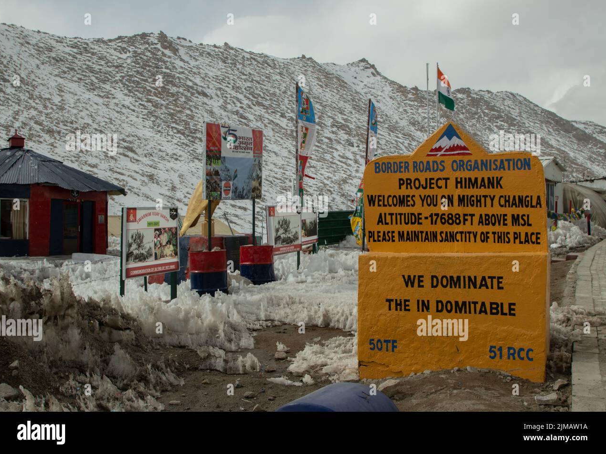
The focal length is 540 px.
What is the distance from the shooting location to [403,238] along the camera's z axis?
5.93 metres

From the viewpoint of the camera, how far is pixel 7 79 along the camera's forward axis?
5749cm

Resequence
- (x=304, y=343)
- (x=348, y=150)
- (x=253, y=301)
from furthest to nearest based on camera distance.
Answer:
(x=348, y=150)
(x=253, y=301)
(x=304, y=343)

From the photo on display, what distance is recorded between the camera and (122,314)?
23.1 feet

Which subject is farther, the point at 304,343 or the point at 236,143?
the point at 236,143

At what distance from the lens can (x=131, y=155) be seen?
51.7 meters

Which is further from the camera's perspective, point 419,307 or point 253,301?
point 253,301

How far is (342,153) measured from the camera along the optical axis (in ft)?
236

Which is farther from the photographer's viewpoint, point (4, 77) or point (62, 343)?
point (4, 77)

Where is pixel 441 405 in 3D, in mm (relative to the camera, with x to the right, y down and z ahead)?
(1133, 1462, 4427)

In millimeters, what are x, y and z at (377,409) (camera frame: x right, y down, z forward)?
(439, 1080, 3202)

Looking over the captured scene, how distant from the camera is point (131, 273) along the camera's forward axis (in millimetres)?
9277

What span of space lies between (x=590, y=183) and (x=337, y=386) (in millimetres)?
55485

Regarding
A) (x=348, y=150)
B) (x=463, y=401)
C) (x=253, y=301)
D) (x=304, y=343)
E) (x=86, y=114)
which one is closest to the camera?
(x=463, y=401)

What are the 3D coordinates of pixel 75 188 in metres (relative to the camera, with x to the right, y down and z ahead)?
(-9.20, -1.56, 21.82)

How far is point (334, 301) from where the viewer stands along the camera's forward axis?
32.8 ft

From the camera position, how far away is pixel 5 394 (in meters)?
4.83

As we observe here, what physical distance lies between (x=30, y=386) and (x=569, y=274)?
39.9ft

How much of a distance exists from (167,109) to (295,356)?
6341 cm

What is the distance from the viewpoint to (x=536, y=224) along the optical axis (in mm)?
5491

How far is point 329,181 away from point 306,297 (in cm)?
5006

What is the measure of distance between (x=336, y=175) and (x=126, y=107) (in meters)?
25.8

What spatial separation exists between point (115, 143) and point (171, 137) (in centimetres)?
698
